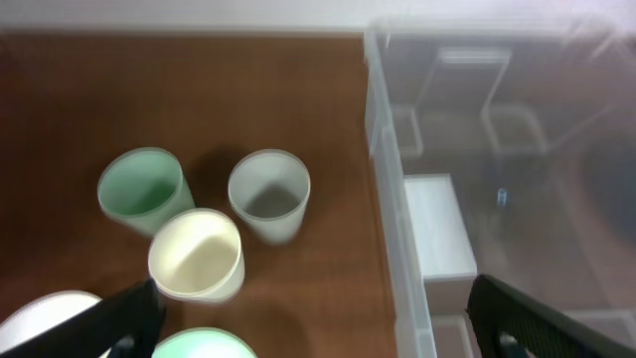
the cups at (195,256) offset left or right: 12.9cm left
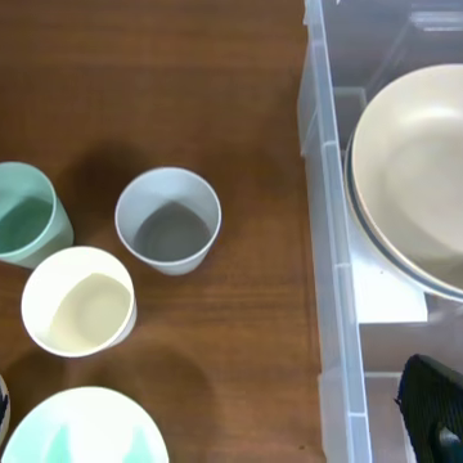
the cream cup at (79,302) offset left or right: 11.0cm left
